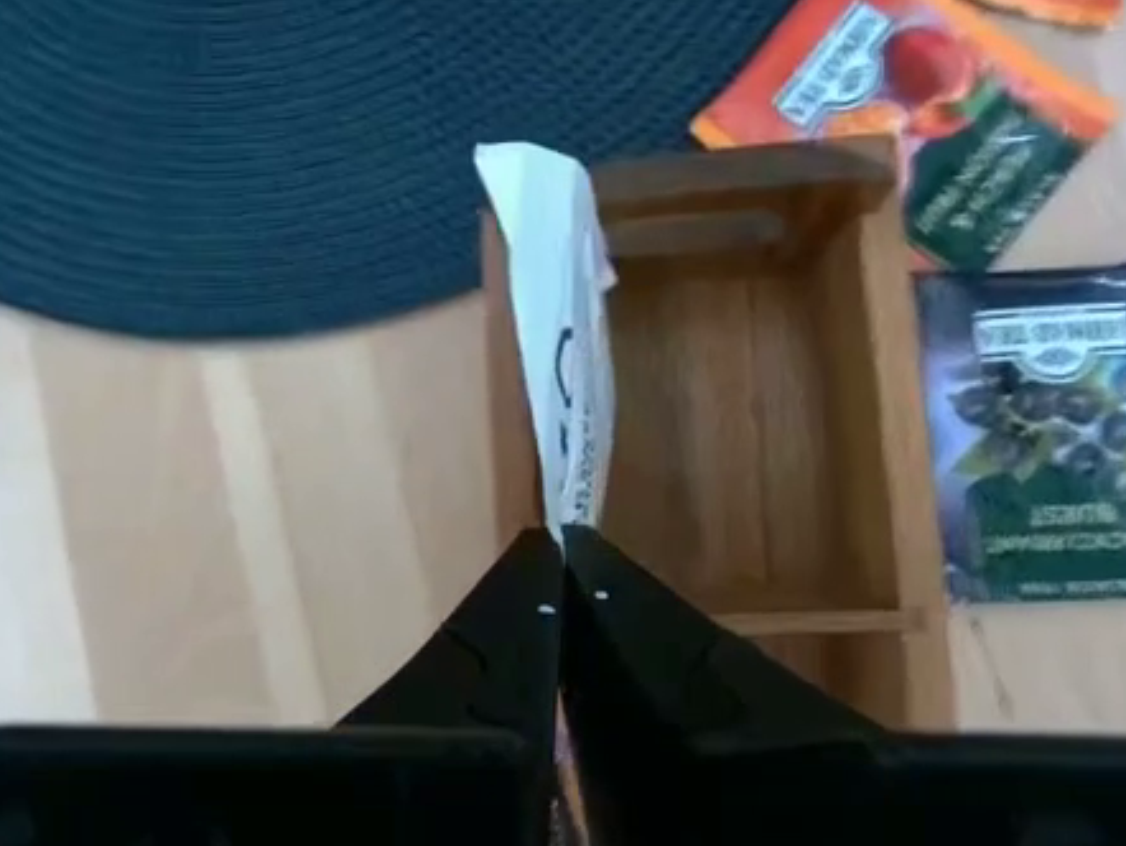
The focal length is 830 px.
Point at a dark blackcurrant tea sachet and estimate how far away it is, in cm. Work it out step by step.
Location: (1078, 498)
Edge pixels: (1072, 272), (1093, 597)
Span in pixels = sqrt((1093 - 1072)^2 + (597 - 272)^2) = 326 px
Physical span: about 7.3 cm
Depth = focal length * physical span / span in pixels = 830 * 7.3 / 326 = 18.6 cm
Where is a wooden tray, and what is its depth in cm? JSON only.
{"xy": [773, 487], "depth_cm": 19.0}
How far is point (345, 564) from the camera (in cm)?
21.0
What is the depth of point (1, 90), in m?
0.239
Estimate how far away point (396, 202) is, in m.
0.216
